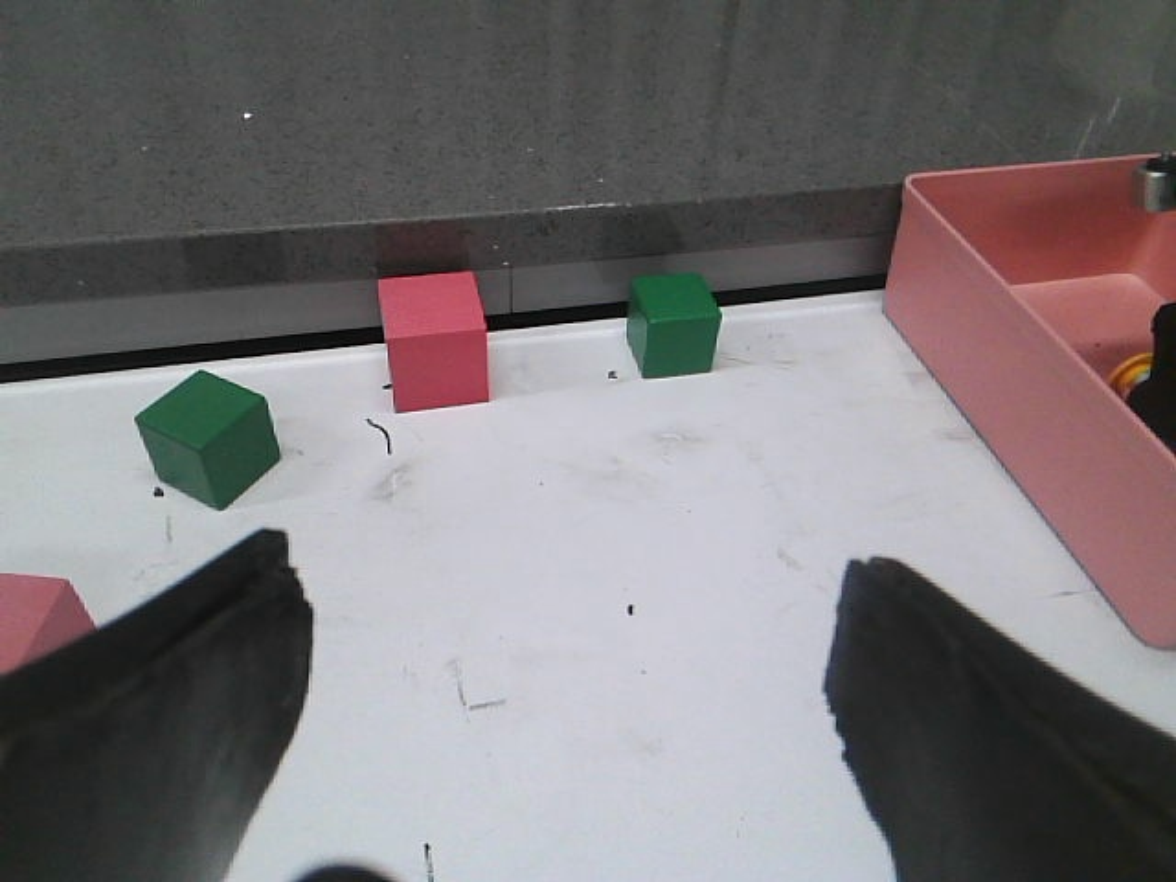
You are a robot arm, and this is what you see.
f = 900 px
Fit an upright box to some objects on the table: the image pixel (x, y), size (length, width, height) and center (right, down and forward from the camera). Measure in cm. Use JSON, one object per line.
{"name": "green cube", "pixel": [210, 436], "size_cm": [5.0, 4.9, 4.9], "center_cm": [-20.6, 0.3, 49.8]}

